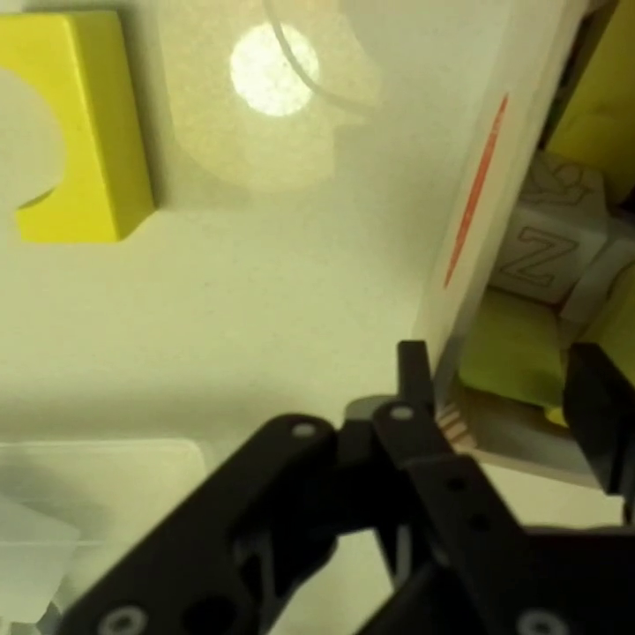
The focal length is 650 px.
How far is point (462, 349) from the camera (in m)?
0.16
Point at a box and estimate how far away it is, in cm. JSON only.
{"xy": [522, 115], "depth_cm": 13.5}
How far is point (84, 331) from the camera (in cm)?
23.7
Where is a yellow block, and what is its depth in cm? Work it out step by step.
Pixel: (511, 353)
Endpoints: (506, 397), (531, 302)
Span in the image = sqrt((531 - 506)**2 + (397 - 302)**2) = 98 px
Real span ~ 2.8 cm
Depth = focal length * real span / span in the image = 650 * 2.8 / 98 = 18.6 cm
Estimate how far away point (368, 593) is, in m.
0.29
